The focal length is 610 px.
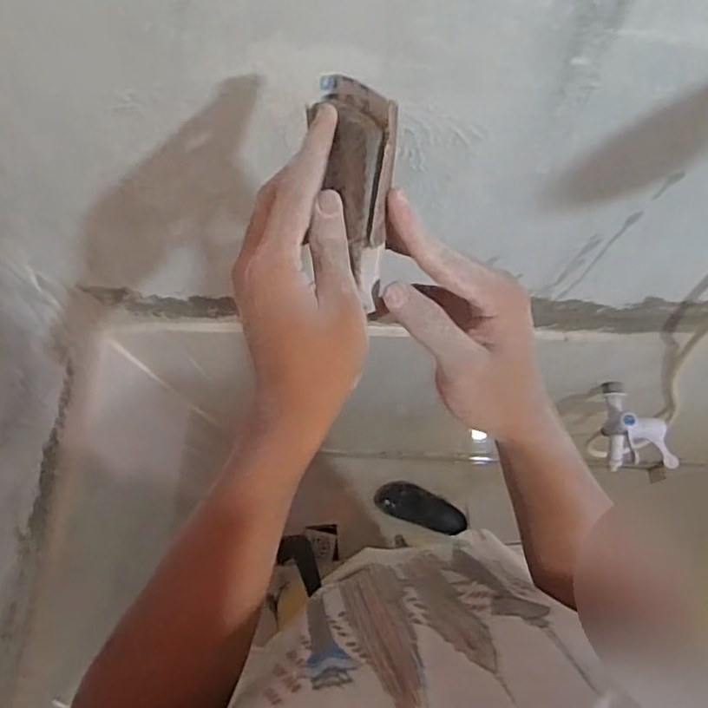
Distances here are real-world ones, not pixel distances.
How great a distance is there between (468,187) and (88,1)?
319 mm

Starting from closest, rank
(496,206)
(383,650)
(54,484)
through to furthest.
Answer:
(383,650), (496,206), (54,484)

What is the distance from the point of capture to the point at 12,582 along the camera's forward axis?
29.26 inches

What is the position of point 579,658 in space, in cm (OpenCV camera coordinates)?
(11.4, 15.3, 31.0)

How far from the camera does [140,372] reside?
101.2 cm

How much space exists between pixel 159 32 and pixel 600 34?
10.80 inches

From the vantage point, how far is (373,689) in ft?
1.031

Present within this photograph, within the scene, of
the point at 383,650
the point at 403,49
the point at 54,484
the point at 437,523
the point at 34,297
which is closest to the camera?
the point at 383,650

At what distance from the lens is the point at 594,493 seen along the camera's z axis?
413mm

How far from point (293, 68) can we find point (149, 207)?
234 mm

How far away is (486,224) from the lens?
1.977 feet

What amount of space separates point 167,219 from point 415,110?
0.915 feet

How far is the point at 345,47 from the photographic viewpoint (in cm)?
39.2

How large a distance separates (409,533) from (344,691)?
1.565 metres

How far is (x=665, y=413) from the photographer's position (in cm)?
117.4

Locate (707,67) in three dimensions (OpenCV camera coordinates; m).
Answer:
(0.230, -0.186, 0.399)

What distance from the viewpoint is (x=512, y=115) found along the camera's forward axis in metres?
0.451

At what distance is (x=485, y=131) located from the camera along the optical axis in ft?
1.534

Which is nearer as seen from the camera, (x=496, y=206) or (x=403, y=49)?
(x=403, y=49)

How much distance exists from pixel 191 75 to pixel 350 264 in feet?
0.645

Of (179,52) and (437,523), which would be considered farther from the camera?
(437,523)

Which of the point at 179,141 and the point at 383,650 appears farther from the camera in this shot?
the point at 179,141

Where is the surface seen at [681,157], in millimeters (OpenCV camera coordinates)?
(262, -157, 491)
